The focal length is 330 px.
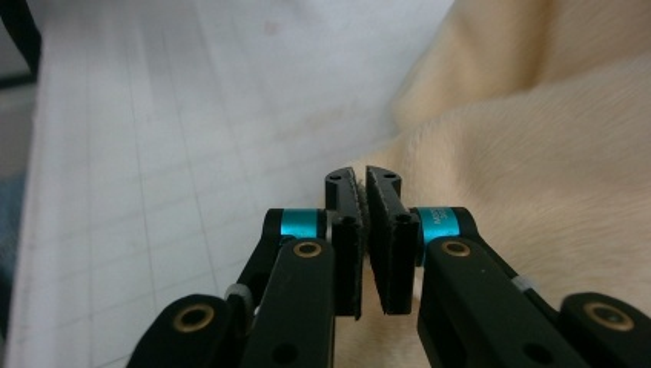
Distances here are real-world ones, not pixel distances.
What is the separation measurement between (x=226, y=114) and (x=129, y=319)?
4.36 inches

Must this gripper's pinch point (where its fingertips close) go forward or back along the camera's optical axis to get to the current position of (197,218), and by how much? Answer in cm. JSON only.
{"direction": "forward", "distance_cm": 3.8}

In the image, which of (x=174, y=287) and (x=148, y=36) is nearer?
(x=174, y=287)

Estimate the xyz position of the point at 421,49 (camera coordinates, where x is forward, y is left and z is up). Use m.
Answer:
(0.221, -0.064, 0.089)

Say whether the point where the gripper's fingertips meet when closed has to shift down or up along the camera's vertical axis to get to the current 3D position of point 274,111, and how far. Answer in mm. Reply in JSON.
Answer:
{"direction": "up", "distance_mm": 47}

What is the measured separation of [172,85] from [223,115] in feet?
0.14

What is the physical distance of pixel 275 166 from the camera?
0.545ft

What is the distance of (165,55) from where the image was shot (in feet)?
0.71

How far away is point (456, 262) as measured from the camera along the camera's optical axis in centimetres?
6.4

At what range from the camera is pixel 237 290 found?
6.6cm

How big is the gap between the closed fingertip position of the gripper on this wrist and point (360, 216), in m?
0.03

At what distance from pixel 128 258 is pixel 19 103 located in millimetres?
1335

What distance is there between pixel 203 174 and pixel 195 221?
0.086 ft

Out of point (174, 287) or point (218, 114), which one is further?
point (218, 114)

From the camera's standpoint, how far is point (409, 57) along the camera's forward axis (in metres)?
0.22

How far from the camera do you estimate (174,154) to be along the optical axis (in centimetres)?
17.1

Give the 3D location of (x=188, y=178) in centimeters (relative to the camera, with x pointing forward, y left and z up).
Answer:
(16.2, 6.7, 0.2)

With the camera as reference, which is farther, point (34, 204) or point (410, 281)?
point (34, 204)

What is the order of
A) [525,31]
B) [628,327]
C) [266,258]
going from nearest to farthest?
1. [628,327]
2. [266,258]
3. [525,31]

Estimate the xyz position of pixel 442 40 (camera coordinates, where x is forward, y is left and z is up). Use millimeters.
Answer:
(171, -61, 74)

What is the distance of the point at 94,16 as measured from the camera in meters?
0.24

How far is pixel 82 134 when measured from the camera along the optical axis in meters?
0.18

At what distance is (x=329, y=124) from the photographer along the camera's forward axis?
7.17 inches

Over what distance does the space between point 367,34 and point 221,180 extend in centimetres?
14.6

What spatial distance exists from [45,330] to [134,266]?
0.04 m

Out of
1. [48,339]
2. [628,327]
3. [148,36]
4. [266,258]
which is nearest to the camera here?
[628,327]

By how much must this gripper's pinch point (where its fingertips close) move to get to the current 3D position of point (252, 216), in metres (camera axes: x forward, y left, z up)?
(0.038, 0.041, -0.009)
